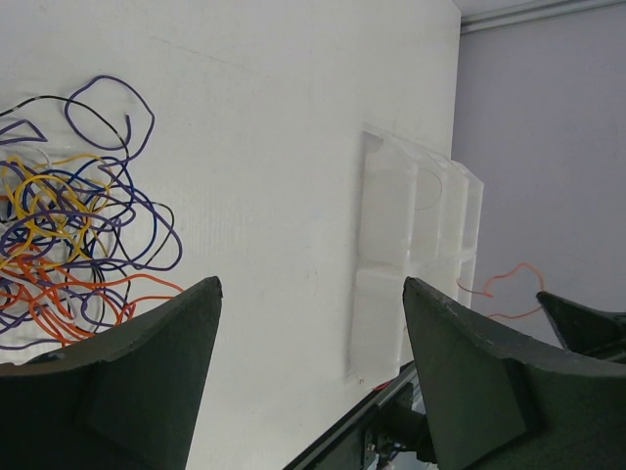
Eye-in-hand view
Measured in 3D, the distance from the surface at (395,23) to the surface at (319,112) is 9.5 inches.
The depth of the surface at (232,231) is 13.8 inches.
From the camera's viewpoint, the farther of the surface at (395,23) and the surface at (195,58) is the surface at (395,23).
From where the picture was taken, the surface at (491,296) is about 34.0 inches away.
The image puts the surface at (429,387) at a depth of 4.6 inches.
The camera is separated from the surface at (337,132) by 18.5 inches.
